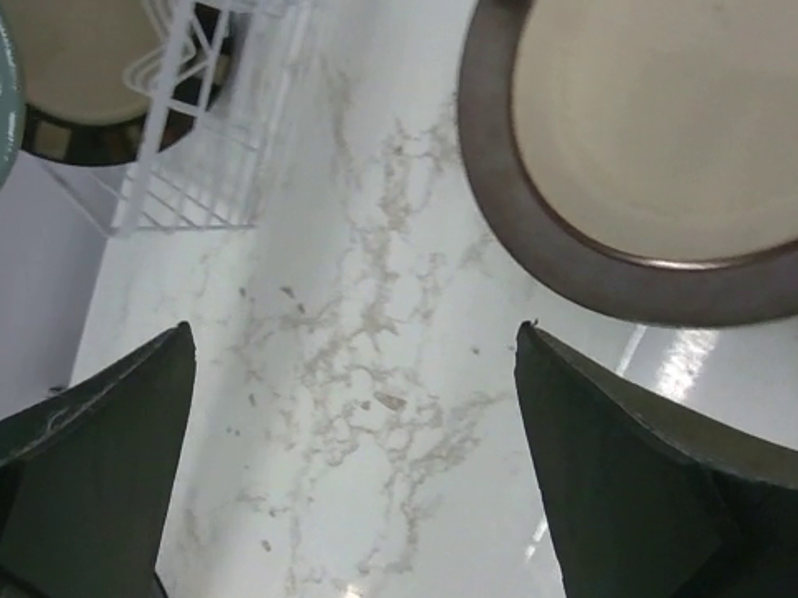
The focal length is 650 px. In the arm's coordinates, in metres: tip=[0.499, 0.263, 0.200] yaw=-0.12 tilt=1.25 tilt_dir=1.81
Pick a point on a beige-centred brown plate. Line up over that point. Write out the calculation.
Beige-centred brown plate: pixel (712, 86)
Going straight down, the gripper lands at: (668, 366)
Offset right in the picture ≈ 0.034 m
Offset up in the picture ≈ 0.113 m
Picture right, in the arm's axes = (cos(yaw), sin(yaw)) = (cos(-0.12), sin(-0.12)) = (0.993, -0.120)
Picture up, in the arm's axes = (-sin(yaw), cos(yaw)) = (0.120, 0.993)
Move = offset right * picture right + offset up * picture up = 0.034 * (0.993, -0.120) + 0.113 * (0.120, 0.993) = (0.047, 0.108) m
Goal = tip + move = (0.499, 0.263) + (0.047, 0.108) = (0.546, 0.371) m
Length of the move = sqrt(0.047^2 + 0.108^2) = 0.118 m
Lined up before moving (within 0.02 m)? 0.118 >= 0.02, so no
